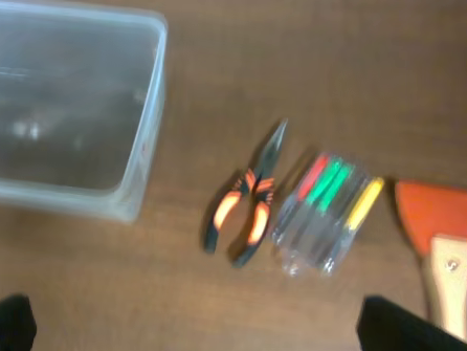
Operator: Where should a text box go to avoid covering the container at (15, 89), right or left?
Robot: right
Operator: Using clock directions with 12 straight ahead, is the container at (15, 89) nearer 9 o'clock or 3 o'clock for someone in front of the camera facing it?
Robot: 3 o'clock
Operator: If I pad the canvas so the wooden-handled orange scraper at (450, 216) ends up centred, which side needs the extra padding, right or left?
Robot: right
